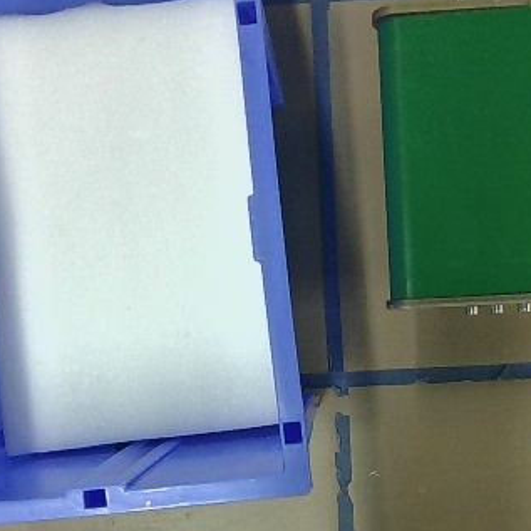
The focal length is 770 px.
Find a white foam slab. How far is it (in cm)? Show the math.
Location: (106, 113)
Edges: (94, 5), (143, 437)
Size in the image = sqrt((143 - 94)^2 + (437 - 5)^2) = 435 px
True size: about 25.2 cm
Distance from the camera = focal length * true size / size in the image = 770 * 25.2 / 435 = 44.6 cm
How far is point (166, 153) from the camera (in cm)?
44.6
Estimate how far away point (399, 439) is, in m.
0.492
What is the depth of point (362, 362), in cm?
48.9
